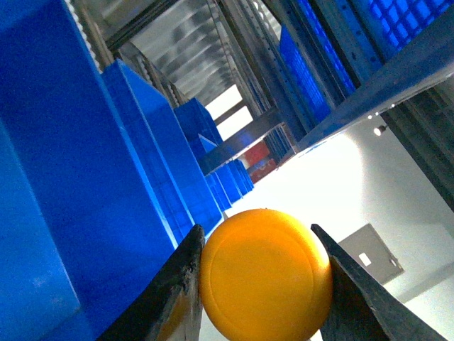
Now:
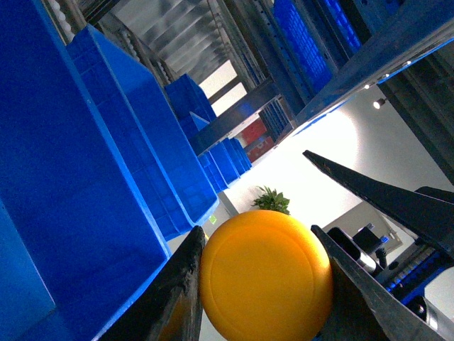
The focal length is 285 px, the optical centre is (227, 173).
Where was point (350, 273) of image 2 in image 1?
on the gripper
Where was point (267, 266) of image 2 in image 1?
moved
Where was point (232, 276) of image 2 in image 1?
moved
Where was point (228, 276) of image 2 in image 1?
moved
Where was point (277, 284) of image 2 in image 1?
moved
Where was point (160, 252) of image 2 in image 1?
hidden
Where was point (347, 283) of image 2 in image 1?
on the gripper
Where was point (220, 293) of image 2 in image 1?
moved
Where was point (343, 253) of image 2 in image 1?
on the gripper
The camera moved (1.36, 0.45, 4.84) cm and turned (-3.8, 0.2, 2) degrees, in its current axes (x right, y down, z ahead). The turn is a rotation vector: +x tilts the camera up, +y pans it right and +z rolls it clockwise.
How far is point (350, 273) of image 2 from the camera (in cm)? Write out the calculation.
Match in image 1: it moves with the camera, so can't triangulate
Estimated depth ≈ 7.5 cm
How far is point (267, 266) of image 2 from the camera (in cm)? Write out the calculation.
Match in image 1: it moved, so can't triangulate
Estimated depth ≈ 7.8 cm
